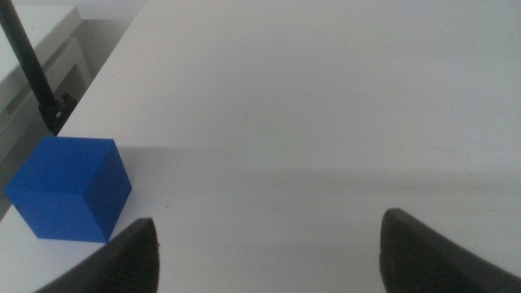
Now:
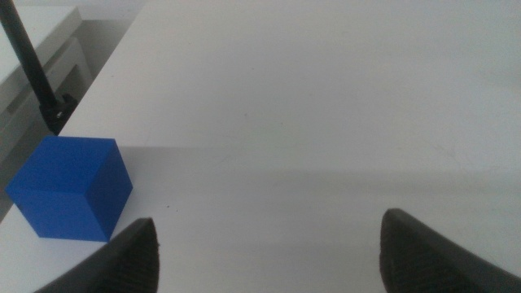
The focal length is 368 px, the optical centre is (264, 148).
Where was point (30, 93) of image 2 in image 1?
[29, 93]
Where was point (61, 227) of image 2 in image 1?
[60, 228]
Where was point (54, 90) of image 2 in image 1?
[54, 90]
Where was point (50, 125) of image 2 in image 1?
[50, 125]
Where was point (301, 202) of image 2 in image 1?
[301, 202]
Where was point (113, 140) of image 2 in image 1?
[112, 140]
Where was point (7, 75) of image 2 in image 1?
[6, 75]
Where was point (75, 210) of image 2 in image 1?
[73, 211]
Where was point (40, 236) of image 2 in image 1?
[38, 237]
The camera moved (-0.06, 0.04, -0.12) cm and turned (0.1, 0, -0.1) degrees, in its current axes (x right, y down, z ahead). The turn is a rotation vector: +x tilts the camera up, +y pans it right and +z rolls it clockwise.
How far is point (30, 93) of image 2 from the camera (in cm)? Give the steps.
In image 1: (29, 93)
Lens distortion: small
Without the rotation = (29, 93) rotated by (-0.1, 0, 0.1) degrees = (29, 93)
Disparity in x = 29 − 30 = -1 px, too small to triangulate
Estimated depth ≈ 41.7 cm
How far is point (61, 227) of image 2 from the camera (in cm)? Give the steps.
In image 1: (60, 228)
Lens distortion: small
Without the rotation = (60, 228) rotated by (-0.1, 0, 0.1) degrees = (60, 228)
Disparity in x = 60 − 61 = -1 px, too small to triangulate
Estimated depth ≈ 23.1 cm
